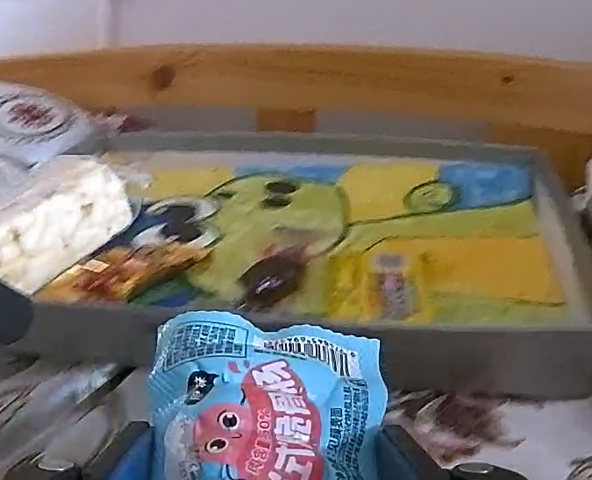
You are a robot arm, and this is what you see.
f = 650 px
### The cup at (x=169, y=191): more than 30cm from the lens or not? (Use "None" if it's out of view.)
None

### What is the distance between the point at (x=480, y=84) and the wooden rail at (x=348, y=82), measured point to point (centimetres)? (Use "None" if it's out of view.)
10.4cm

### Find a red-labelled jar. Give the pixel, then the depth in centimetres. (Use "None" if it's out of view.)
None

